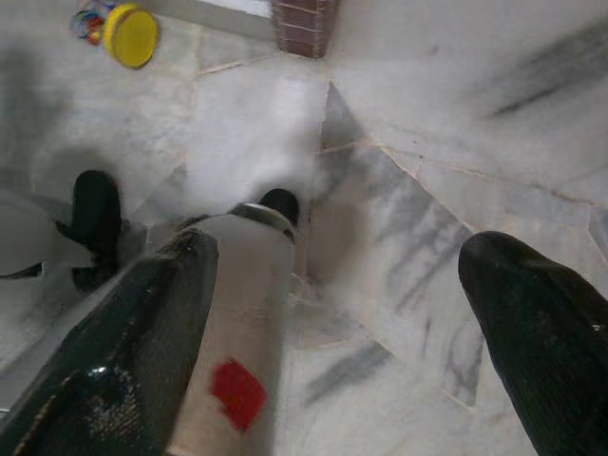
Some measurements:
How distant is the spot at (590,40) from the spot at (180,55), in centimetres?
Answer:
62.0 centimetres
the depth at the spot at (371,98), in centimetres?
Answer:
60.1 centimetres
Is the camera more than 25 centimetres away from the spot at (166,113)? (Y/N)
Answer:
Y
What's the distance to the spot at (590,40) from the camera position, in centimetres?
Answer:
57.9 centimetres
